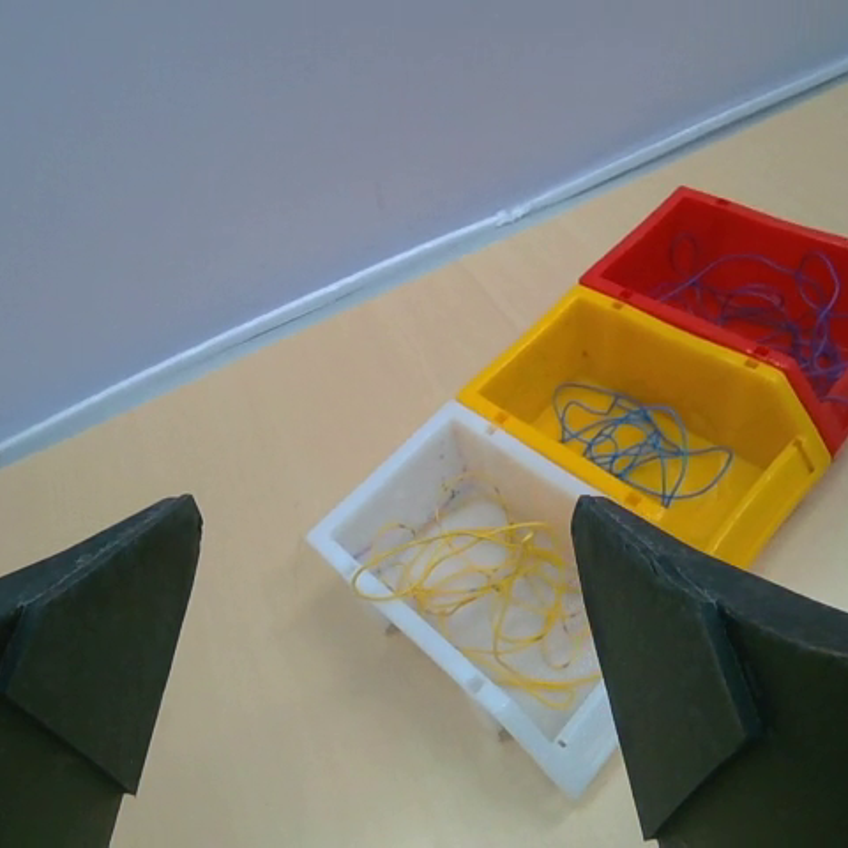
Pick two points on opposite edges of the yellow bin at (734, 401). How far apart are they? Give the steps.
True size ≈ 18.0 cm
Edges: (529, 331), (799, 499)
Apparent size = √((799 - 529)² + (499 - 331)²) = 318 px
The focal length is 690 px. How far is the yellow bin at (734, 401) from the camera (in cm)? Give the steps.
Depth = focal length · true size / apparent size = 690 · 18.0 / 318 = 39.1 cm
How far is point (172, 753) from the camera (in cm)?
39.6
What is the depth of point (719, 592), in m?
0.089
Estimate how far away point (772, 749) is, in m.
0.069
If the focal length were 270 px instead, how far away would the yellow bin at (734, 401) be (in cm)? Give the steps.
Depth = focal length · true size / apparent size = 270 · 18.0 / 318 = 15.3 cm
